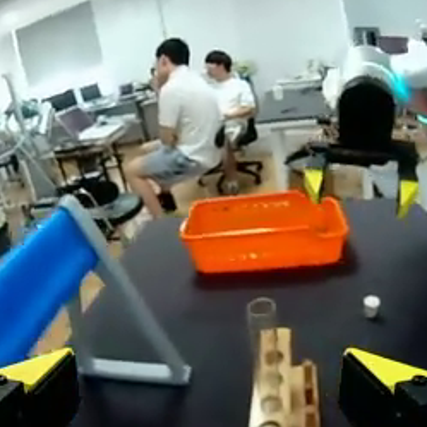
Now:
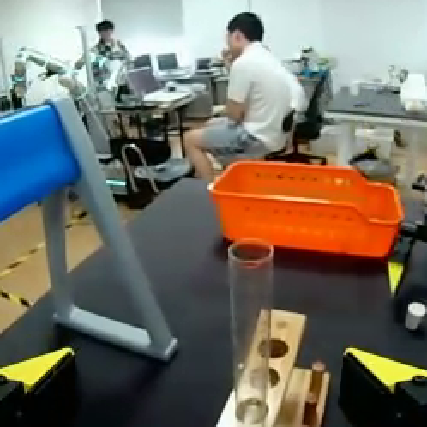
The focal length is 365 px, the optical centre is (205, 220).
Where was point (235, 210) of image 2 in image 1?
[205, 248]
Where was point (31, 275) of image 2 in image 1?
hidden
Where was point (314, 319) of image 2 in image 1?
[291, 326]
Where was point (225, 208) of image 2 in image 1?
[196, 248]
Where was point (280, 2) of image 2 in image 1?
[193, 16]
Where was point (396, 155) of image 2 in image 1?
hidden
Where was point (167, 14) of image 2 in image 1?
[83, 45]
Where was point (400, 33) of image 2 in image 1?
[314, 27]
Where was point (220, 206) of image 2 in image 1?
[191, 248]
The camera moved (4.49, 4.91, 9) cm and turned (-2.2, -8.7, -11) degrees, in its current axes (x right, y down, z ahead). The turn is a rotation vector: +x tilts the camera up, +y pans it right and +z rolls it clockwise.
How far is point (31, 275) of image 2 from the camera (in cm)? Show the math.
Same point in image 1: hidden, so can't triangulate
Depth by eye ≈ 193.5 cm
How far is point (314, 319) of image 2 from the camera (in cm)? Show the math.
Same point in image 1: (291, 326)
Lens distortion: too large to triangulate
Depth by eye ≈ 40.3 cm
